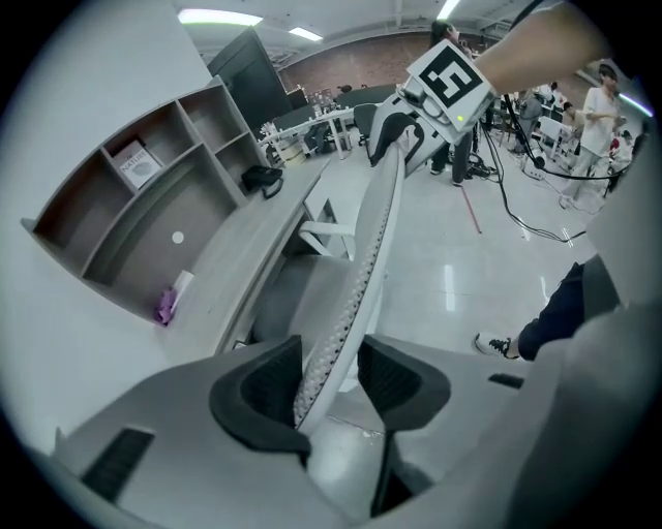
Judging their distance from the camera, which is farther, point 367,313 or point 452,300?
point 452,300

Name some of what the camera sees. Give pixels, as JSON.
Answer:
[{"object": "perforated backrest", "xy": [371, 239]}]

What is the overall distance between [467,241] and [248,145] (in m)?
1.535

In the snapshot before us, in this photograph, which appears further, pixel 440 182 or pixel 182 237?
pixel 440 182

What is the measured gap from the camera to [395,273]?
0.988 meters

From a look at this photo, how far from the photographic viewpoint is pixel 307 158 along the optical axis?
2900mm

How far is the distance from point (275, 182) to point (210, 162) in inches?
12.19

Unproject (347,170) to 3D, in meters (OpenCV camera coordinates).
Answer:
(0.285, -1.297, 2.027)

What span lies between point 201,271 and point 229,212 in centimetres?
34.5

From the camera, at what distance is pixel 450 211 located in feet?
3.654

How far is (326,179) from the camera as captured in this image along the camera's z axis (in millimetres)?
2047

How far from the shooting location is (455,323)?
689 mm

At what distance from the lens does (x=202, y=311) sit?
36.5 centimetres

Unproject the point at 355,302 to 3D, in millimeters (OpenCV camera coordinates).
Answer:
(16, 24, 87)

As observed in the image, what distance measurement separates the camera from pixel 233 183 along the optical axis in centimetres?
57.6

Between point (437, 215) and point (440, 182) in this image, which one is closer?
point (437, 215)

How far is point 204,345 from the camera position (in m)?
0.298

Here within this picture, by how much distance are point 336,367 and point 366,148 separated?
3.174 metres
